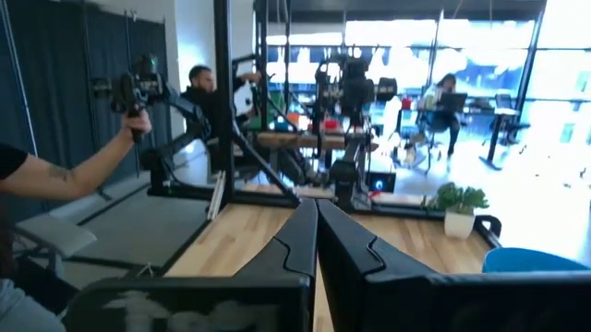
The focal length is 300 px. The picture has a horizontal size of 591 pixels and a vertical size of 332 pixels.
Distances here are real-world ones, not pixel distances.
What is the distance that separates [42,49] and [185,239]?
2.651 metres

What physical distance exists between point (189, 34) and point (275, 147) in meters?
2.753

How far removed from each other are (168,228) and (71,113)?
139.2 centimetres

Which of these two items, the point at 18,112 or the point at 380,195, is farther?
the point at 18,112

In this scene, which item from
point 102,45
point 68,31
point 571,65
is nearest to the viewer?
point 68,31

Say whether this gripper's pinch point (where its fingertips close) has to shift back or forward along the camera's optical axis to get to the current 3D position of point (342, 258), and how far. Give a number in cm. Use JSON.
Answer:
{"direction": "back", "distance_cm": 3.5}

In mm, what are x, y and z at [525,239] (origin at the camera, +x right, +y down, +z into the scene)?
(1845, 595, 2358)

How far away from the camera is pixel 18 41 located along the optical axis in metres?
2.244

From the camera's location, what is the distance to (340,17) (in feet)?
13.334

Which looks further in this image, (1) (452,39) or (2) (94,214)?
(1) (452,39)

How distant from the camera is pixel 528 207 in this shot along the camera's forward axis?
286.3cm

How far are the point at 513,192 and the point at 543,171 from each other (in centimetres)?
101.9

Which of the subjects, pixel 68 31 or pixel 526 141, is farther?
pixel 526 141

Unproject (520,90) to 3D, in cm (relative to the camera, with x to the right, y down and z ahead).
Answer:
(307.3, -99.6, 402.4)

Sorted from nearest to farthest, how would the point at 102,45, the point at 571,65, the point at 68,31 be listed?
the point at 68,31
the point at 102,45
the point at 571,65

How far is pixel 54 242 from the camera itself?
2.692 feet

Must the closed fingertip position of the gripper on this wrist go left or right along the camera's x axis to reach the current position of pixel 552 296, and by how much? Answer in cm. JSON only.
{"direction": "right", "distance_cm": 2.0}

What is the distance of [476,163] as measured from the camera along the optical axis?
4.089m

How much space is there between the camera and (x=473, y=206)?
2.421 ft

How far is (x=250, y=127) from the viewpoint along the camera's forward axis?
211.0 centimetres

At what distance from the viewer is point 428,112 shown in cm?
382.9

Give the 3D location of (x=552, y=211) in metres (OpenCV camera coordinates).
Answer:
(2.450, 0.447, 2.808)

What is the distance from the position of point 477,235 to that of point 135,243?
2.251 metres

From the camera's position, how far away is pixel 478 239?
771 mm

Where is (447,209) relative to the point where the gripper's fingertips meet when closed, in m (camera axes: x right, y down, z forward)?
(0.383, 0.097, 0.654)

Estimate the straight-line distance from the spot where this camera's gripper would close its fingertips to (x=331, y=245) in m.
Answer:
0.026

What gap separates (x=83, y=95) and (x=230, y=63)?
2632mm
